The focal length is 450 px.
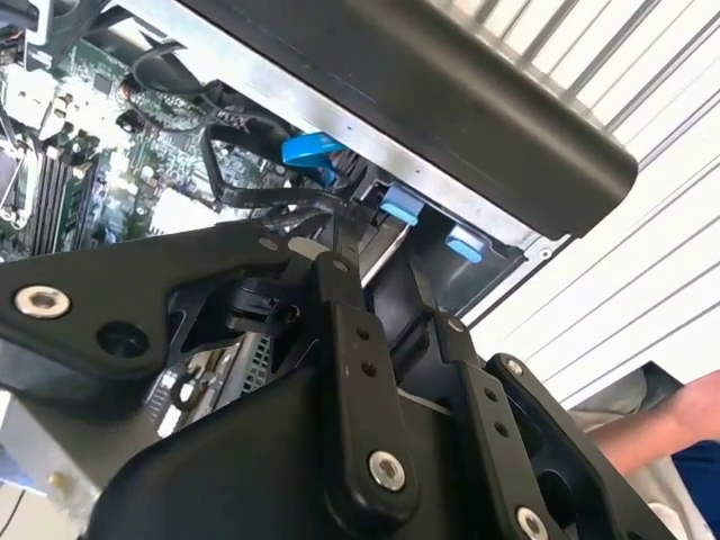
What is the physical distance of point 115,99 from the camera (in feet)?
1.021

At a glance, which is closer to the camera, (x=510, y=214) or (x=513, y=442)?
(x=513, y=442)

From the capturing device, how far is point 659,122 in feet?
0.969

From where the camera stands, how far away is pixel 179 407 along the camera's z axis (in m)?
0.428

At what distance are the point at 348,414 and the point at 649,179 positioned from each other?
1.116 feet

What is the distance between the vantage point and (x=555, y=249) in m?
0.173

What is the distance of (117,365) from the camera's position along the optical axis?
0.063m

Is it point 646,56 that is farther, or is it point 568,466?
point 646,56

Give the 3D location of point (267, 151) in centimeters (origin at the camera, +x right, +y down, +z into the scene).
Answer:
(-6.5, -8.4, 31.9)

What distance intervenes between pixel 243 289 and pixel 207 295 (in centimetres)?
1.1

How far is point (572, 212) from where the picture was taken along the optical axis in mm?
161

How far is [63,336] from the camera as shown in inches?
2.43

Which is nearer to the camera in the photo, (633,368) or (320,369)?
(320,369)

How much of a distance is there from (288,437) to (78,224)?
37.8 cm

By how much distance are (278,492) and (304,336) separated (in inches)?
1.81

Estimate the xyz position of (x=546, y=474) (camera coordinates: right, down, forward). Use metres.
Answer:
(0.041, 0.045, 0.097)

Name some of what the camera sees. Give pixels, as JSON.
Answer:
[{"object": "black disk wire", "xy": [264, 199]}]

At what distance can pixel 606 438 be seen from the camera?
0.628 metres
